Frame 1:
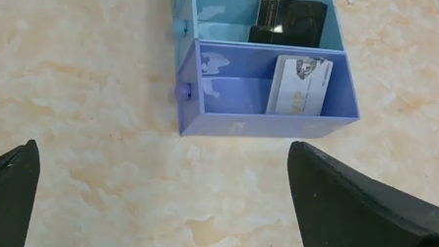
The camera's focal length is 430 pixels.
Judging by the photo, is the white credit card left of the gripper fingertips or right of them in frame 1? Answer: right
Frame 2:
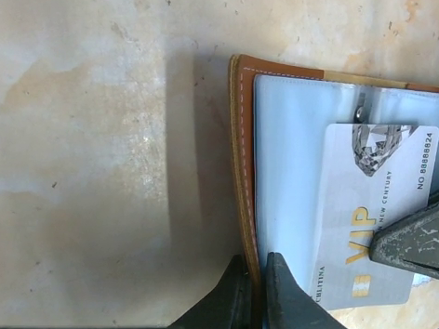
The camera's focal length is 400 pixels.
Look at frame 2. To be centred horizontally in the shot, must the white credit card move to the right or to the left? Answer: left
